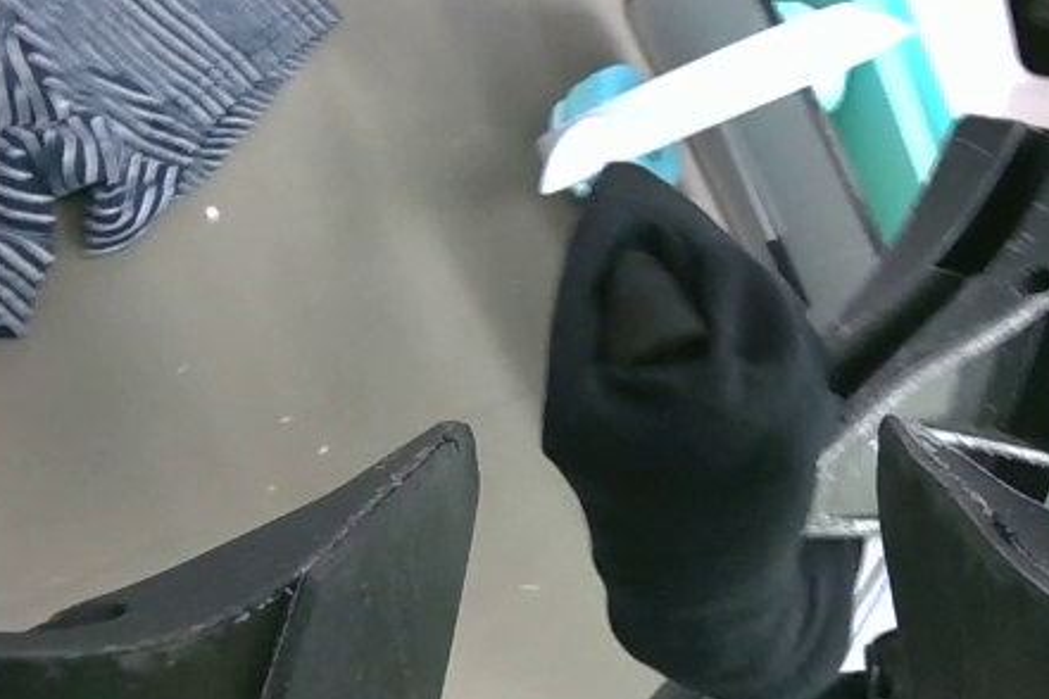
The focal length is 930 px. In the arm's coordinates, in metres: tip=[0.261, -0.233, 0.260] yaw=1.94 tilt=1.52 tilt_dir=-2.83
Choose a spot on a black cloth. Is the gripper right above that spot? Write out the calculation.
Black cloth: at (683, 436)
Spot straight below the gripper: (662, 443)
Gap right in the image ≈ 0.002 m
Gap up in the image ≈ 0.002 m
Image right, in the arm's axes = (cos(yaw), sin(yaw)) = (cos(1.94), sin(1.94)) = (-0.361, 0.933)
Image up, in the arm's axes = (-sin(yaw), cos(yaw)) = (-0.933, -0.361)
Move = gap right × image right + gap up × image up = 0.002 × (-0.361, 0.933) + 0.002 × (-0.933, -0.361) = (-0.003, 0.001) m
Goal = tip + move = (0.261, -0.233) + (-0.003, 0.001) = (0.258, -0.232) m
Length of the move = √((-0.003)² + 0.001²) = 0.003 m
Lined up (within 0.02 m)? 0.003 < 0.02, so yes
